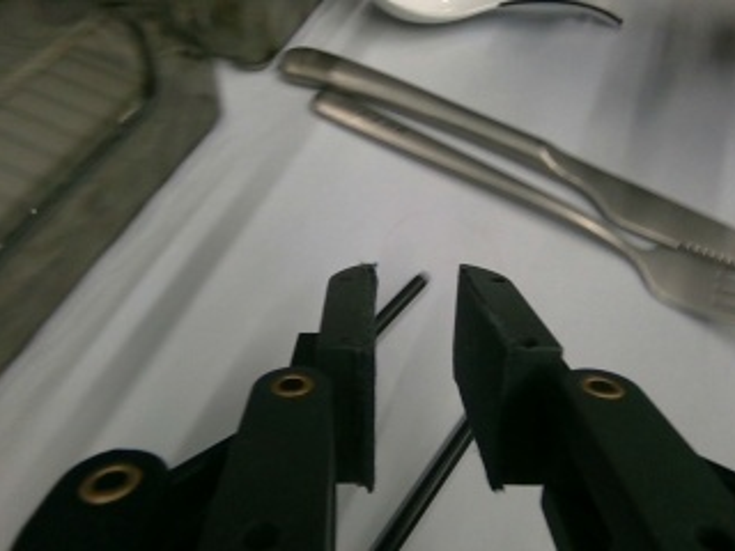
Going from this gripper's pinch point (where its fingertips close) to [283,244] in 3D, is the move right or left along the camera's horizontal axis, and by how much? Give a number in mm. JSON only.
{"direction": "left", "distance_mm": 37}

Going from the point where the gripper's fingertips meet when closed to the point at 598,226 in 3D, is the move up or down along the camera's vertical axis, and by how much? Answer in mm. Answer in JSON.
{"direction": "up", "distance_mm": 25}

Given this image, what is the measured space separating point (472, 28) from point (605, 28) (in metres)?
0.068

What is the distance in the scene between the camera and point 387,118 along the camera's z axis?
0.188 m

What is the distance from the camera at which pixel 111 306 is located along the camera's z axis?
14.4 cm

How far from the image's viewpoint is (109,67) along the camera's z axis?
0.187m

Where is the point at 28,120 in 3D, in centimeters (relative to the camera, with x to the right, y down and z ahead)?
(-11.7, -5.3, 17.2)

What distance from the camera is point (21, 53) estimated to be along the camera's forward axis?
186mm

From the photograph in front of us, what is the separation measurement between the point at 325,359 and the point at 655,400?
0.123 metres

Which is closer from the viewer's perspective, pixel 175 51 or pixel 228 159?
pixel 175 51

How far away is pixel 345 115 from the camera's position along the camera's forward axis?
0.186 m

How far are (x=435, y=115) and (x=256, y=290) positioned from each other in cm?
9.6

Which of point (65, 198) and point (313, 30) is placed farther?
point (313, 30)

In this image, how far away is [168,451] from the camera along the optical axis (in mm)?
128

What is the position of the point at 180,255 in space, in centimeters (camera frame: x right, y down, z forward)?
(-5.8, -0.6, 15.4)

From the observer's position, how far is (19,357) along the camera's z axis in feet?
0.440

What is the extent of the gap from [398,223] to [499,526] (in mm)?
95

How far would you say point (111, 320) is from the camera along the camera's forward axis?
142 mm

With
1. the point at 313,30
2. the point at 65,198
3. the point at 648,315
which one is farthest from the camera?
the point at 313,30

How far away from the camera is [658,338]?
0.158 m

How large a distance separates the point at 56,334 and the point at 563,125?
193 mm

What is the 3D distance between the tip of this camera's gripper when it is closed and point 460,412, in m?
0.044

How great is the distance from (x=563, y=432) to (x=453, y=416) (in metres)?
0.075

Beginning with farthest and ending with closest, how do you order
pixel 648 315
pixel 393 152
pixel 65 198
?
pixel 393 152 → pixel 648 315 → pixel 65 198

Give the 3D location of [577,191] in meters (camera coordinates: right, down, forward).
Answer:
(0.078, -0.031, 0.183)

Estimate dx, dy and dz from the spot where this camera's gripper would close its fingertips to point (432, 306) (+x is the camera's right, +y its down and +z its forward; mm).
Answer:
(10, 2, 42)

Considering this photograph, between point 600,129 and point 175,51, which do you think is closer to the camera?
point 175,51
